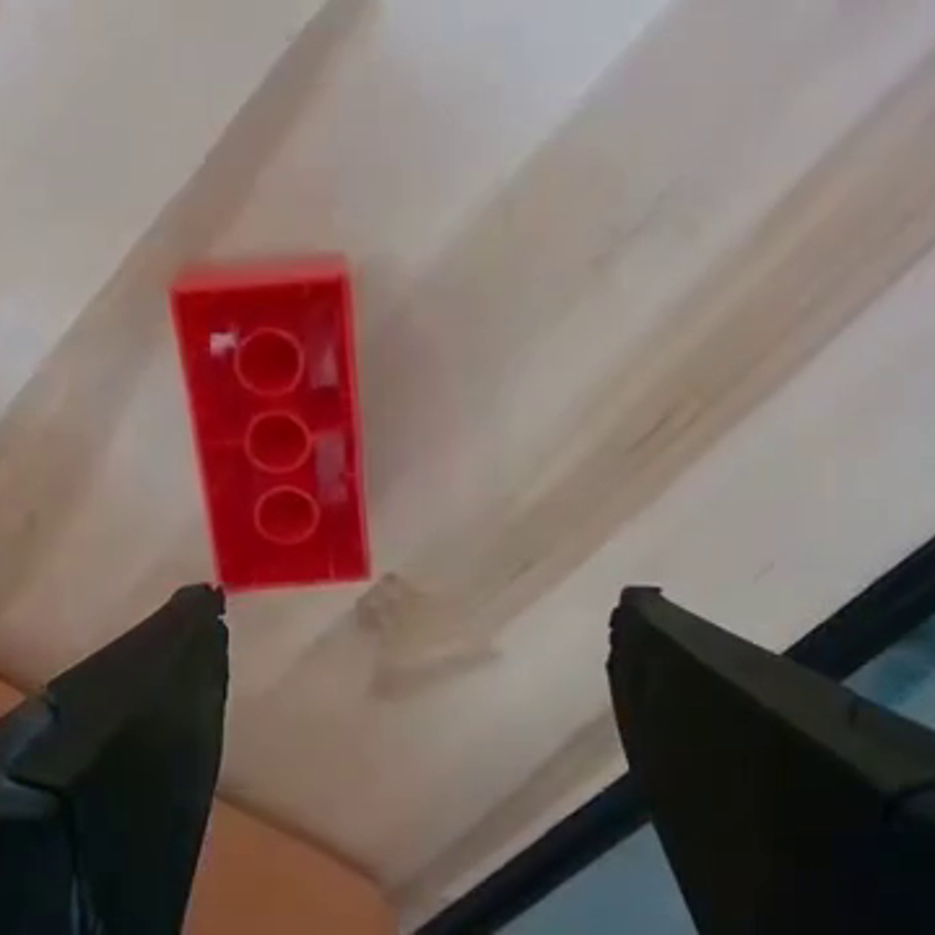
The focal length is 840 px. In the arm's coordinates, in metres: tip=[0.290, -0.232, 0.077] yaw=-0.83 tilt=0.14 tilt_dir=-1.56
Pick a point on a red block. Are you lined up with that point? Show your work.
Red block: pixel (274, 427)
Going straight down, the gripper lands at: (367, 447)
Offset right in the picture ≈ -0.018 m
Offset up in the picture ≈ 0.004 m
Picture right, in the arm's axes = (cos(yaw), sin(yaw)) = (cos(-0.83), sin(-0.83)) = (0.675, -0.738)
Picture up, in the arm's axes = (-sin(yaw), cos(yaw)) = (0.738, 0.675)
Move = offset right · picture right + offset up · picture up = -0.018 · (0.675, -0.738) + 0.004 · (0.738, 0.675) = (-0.009, 0.016) m
New position = tip + move = (0.290, -0.232) + (-0.009, 0.016) = (0.281, -0.216) m
Distance to move = √((-0.009)² + 0.016²) = 0.018 m
Lined up (within 0.02 m)? 0.018 < 0.02, so yes
